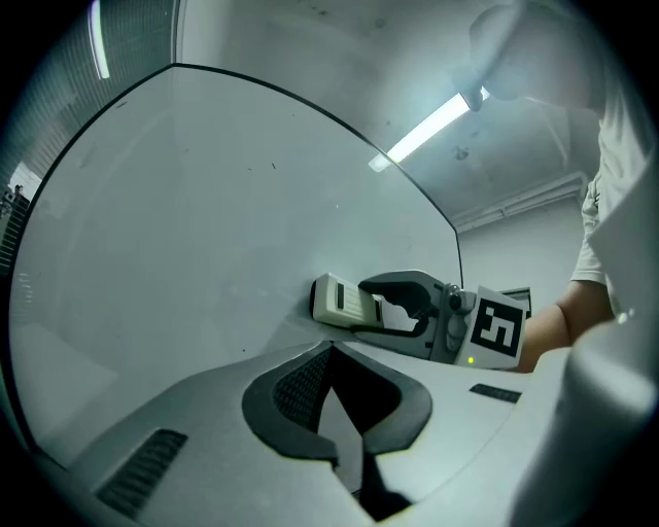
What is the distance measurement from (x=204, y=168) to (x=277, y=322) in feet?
0.728

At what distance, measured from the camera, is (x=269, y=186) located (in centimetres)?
19.7

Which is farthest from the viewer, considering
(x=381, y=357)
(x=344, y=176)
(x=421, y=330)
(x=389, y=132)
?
(x=389, y=132)

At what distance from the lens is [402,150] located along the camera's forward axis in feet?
4.390

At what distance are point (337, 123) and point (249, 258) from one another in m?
0.402

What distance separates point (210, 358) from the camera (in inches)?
4.90

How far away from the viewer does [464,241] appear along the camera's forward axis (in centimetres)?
216.3

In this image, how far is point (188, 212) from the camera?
13.9 cm

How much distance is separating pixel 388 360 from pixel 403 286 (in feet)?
0.447

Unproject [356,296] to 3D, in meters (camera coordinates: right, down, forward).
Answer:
(0.033, 0.041, 0.189)

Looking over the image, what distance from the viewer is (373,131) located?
1.864 m

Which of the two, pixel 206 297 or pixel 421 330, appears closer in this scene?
pixel 206 297

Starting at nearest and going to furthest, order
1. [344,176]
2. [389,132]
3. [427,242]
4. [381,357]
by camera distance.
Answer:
[381,357]
[344,176]
[427,242]
[389,132]

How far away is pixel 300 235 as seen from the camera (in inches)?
8.16

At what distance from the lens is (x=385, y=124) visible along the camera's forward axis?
1.716 m

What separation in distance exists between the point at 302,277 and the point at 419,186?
55.2 centimetres

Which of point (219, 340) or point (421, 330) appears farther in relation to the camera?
point (421, 330)

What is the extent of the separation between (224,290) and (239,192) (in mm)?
124

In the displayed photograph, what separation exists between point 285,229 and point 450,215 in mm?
3084

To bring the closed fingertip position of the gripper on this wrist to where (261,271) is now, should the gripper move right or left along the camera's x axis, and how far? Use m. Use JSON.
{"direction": "left", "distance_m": 0.089}

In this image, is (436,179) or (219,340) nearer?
(219,340)

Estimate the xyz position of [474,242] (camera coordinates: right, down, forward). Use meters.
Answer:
(2.378, -0.356, 2.016)

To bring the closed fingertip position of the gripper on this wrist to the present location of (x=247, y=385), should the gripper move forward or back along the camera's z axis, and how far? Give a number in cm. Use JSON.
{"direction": "back", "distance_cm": 5.7}

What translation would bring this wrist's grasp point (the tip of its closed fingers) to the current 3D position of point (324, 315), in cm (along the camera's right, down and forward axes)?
(-1.4, 0.2, 5.2)

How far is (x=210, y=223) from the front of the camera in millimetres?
151

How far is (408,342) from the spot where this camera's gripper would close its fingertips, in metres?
0.102

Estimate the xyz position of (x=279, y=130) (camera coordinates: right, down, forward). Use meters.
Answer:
(-0.092, -0.244, 0.224)
